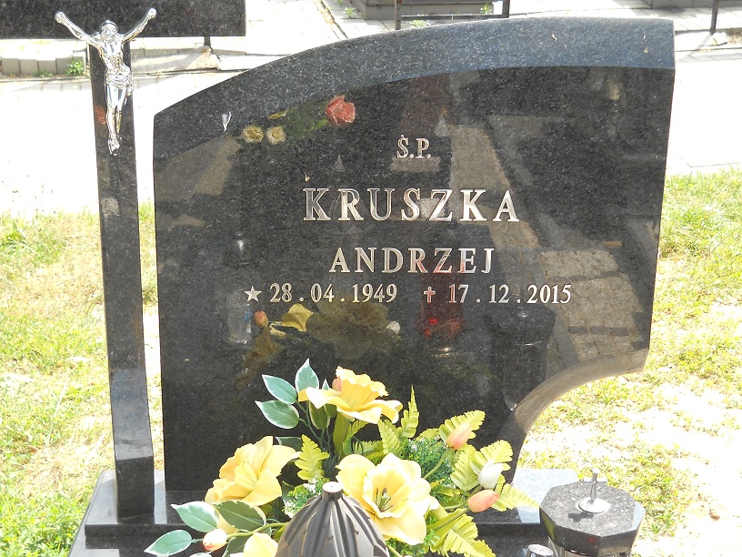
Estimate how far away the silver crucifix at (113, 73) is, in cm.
168.0
